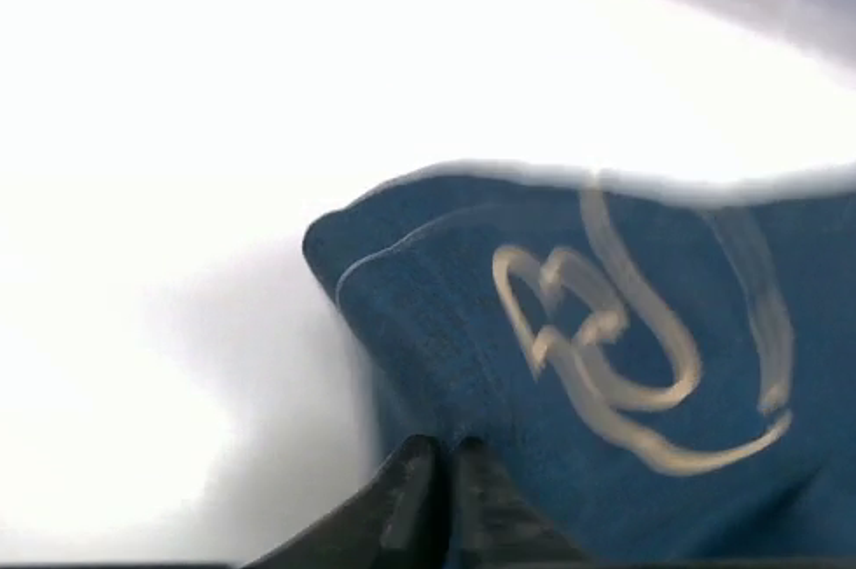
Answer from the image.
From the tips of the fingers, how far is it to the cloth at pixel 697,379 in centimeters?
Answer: 17.5 centimeters away.
